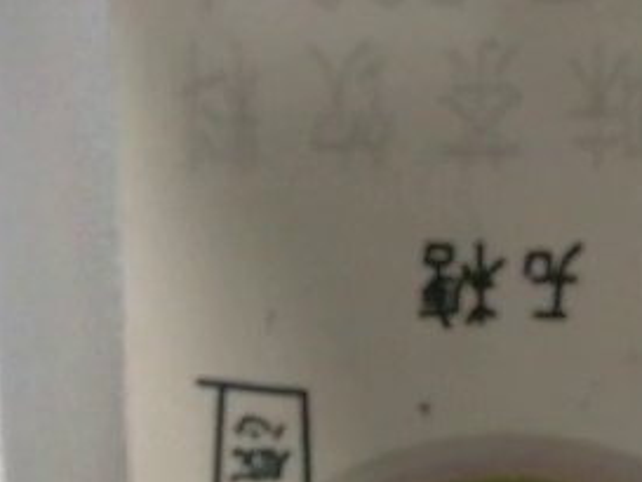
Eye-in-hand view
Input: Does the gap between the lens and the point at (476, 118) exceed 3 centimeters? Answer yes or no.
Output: yes
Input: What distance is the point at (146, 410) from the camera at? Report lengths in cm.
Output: About 5.5 centimeters.
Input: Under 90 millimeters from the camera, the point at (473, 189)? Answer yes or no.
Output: yes
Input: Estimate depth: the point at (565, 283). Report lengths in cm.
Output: 4.9 centimeters, roughly.
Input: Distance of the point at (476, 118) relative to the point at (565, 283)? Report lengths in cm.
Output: Straight line: 1.0 centimeters.
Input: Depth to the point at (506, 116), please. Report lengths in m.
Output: Roughly 0.049 meters.
